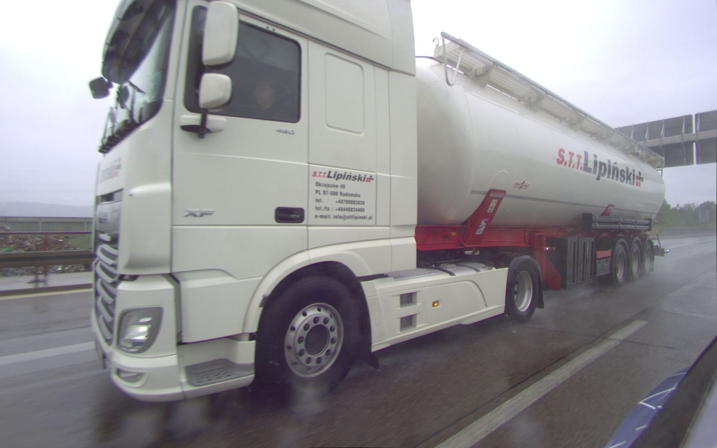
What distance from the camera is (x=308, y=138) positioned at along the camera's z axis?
10.0ft

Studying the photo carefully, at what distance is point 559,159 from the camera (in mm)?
6174

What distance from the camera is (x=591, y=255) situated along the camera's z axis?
721 cm

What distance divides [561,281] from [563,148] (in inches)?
93.2

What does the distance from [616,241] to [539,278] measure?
13.0 ft

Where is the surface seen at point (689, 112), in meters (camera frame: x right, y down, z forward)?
(25.77, -7.91, 28.49)

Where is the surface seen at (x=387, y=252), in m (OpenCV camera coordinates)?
(0.32, 0.30, 3.61)

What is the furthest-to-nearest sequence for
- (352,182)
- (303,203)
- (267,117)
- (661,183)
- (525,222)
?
(661,183), (525,222), (352,182), (303,203), (267,117)

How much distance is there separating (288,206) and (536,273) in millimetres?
4649

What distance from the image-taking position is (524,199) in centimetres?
582

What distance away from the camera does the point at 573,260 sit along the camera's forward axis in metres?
6.61

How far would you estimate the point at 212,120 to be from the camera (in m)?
2.52

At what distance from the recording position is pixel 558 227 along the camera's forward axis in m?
7.56

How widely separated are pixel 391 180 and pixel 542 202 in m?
3.80

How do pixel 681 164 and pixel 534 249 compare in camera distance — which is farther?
pixel 681 164

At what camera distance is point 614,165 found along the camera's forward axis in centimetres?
808

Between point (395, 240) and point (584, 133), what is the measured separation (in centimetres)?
600

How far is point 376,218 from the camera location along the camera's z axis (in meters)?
3.55

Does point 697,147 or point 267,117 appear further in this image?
point 697,147

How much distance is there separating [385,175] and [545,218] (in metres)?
4.62

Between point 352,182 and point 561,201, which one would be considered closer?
point 352,182

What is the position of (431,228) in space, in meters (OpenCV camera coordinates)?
(1.04, 0.11, 4.94)

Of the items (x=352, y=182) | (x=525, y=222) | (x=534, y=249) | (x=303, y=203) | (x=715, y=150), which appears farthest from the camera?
(x=715, y=150)
